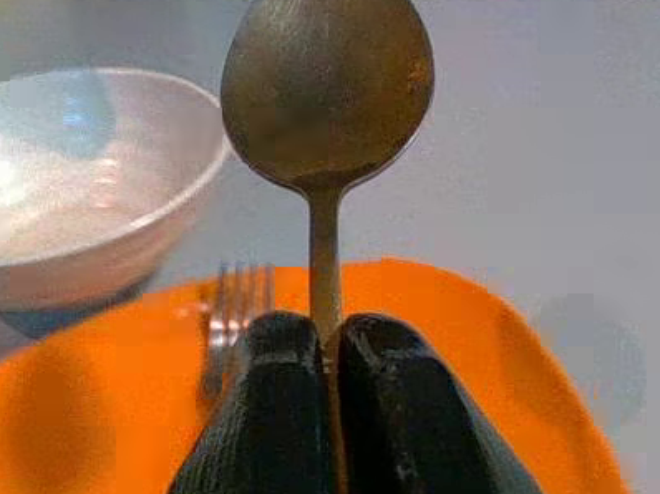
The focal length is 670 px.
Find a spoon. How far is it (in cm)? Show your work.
Pixel: (324, 80)
Opposite edges: (223, 100), (384, 165)
Apparent size = √((384 - 223)² + (165 - 100)²) = 174 px
Actual size ≈ 3.6 cm
Distance = focal length × actual size / apparent size = 670 × 3.6 / 174 = 13.9 cm
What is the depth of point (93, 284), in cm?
23.4
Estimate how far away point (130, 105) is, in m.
0.310
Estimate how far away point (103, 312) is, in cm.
27.1
